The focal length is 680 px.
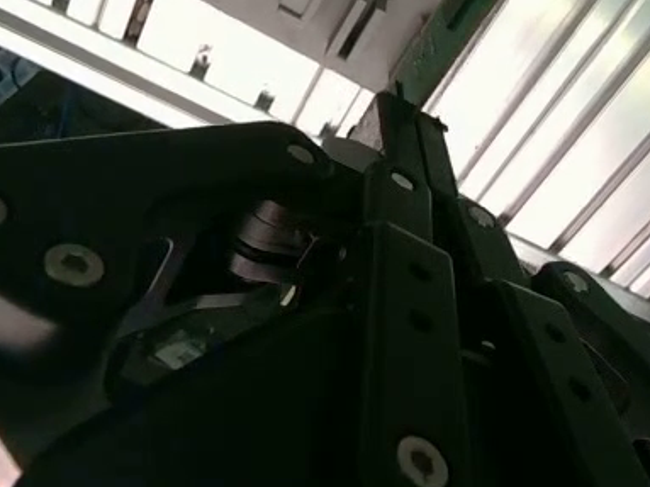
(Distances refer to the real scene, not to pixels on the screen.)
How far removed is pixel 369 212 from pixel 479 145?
284 mm

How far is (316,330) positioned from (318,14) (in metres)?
0.275

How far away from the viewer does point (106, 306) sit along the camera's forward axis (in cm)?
7.3

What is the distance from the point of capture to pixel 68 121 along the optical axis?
4.402ft

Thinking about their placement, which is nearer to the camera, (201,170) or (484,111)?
(201,170)

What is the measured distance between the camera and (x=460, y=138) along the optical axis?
1.235ft

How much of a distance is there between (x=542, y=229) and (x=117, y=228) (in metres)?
0.360

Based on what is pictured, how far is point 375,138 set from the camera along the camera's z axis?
0.483ft

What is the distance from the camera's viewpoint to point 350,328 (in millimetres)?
87

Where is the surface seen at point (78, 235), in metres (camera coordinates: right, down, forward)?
(-0.028, -0.001, 0.079)

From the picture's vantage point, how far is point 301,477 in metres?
0.069

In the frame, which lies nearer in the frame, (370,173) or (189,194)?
(189,194)

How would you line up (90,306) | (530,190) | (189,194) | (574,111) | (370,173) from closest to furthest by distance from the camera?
(90,306) < (189,194) < (370,173) < (574,111) < (530,190)

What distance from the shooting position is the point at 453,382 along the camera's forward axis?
79mm

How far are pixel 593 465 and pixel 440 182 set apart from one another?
0.074 meters

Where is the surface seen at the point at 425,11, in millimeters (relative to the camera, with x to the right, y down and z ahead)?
(50, -116, 325)

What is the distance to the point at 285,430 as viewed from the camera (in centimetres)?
7.2

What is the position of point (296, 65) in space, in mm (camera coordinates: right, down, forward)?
(-16, -97, 359)

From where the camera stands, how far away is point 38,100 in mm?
1323

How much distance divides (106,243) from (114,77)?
1.065 ft

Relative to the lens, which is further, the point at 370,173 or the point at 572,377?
the point at 370,173

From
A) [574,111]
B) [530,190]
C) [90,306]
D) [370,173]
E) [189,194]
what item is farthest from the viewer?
[530,190]

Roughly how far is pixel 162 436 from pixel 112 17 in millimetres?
333
